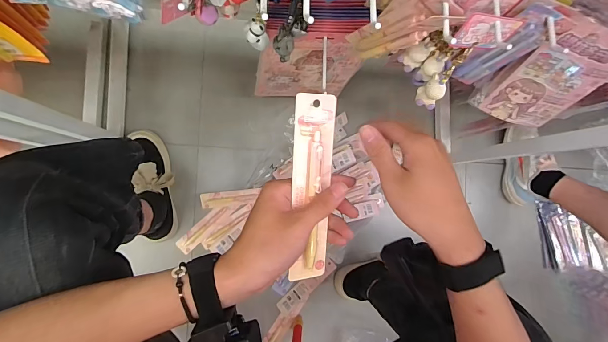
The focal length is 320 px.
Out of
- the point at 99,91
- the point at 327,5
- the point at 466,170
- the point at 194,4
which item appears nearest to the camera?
the point at 194,4

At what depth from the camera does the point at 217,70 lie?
894 mm

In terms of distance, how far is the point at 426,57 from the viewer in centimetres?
45.1

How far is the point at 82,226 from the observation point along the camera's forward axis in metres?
0.326

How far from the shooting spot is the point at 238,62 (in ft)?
2.926

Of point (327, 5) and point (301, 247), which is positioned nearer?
point (301, 247)

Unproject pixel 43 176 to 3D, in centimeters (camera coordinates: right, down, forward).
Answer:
(-26.5, 0.5, 32.9)

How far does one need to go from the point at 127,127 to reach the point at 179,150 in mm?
137

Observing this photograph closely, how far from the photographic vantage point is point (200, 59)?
892 mm

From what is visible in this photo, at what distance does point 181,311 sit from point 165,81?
75.3cm

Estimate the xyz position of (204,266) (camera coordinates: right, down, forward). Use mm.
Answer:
(-87, 84, 284)

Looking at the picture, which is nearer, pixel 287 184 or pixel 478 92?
pixel 287 184

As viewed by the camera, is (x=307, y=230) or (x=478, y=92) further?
(x=478, y=92)

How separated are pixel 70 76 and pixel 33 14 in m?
0.658

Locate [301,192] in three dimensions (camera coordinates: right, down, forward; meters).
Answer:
(-0.002, 0.021, 0.325)

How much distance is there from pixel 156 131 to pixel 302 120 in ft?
2.206

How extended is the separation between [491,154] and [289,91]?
1.882ft

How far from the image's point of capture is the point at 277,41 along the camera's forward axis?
461mm

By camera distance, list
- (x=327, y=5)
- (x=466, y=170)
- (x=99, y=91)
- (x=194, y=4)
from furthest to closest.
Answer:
(x=466, y=170)
(x=99, y=91)
(x=327, y=5)
(x=194, y=4)

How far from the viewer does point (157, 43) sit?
0.875 meters

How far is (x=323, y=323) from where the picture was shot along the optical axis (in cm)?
93.2

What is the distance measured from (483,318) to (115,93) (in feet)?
2.972

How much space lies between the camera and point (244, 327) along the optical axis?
28.7 cm
